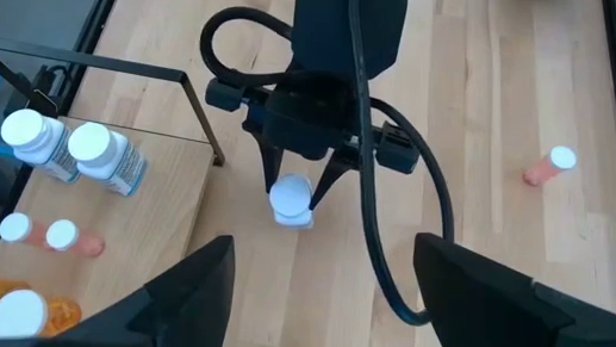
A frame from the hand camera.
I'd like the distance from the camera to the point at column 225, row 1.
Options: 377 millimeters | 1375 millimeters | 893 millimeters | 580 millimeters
580 millimeters
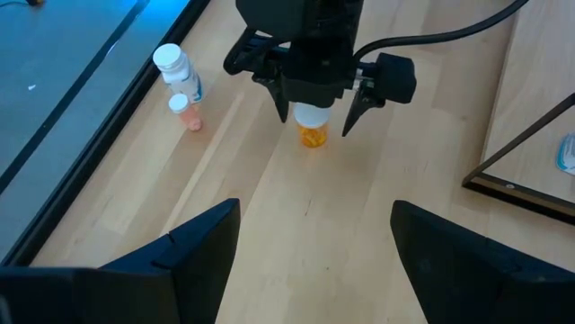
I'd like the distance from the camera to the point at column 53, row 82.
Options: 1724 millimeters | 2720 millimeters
1724 millimeters
